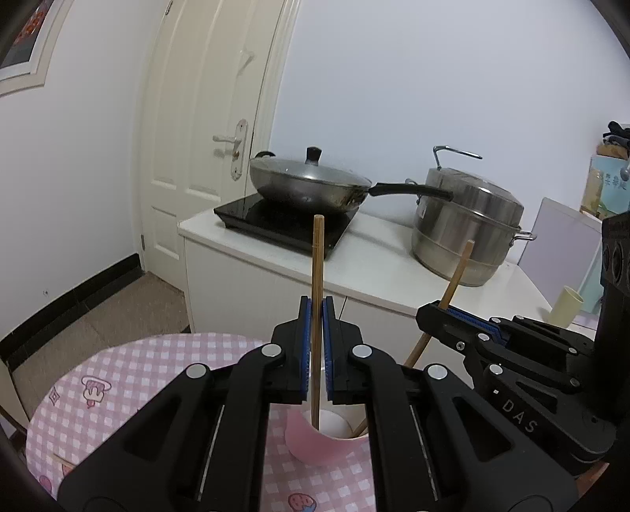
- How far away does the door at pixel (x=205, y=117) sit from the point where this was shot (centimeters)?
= 89.6
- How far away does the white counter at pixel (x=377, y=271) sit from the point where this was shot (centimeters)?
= 48.2
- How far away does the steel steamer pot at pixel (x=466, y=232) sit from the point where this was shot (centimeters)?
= 45.1
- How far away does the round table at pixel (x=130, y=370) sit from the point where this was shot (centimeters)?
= 22.1
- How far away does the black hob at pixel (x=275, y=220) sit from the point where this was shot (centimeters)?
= 51.6
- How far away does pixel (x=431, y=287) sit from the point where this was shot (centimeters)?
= 46.4
